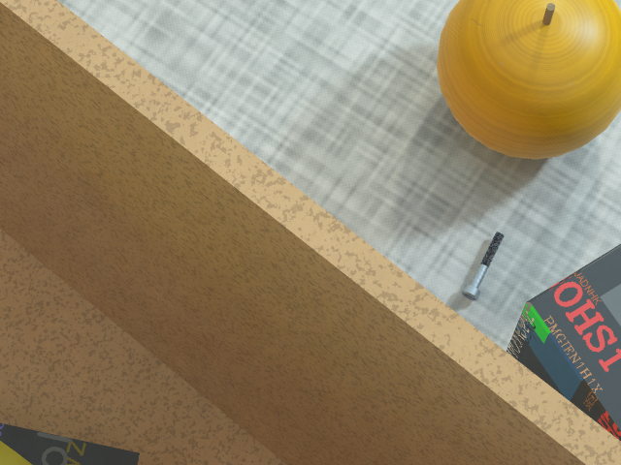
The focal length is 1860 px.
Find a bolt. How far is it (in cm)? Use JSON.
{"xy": [482, 269], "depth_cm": 58.5}
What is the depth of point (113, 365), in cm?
57.5
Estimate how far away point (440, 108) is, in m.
0.608
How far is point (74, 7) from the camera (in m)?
0.619
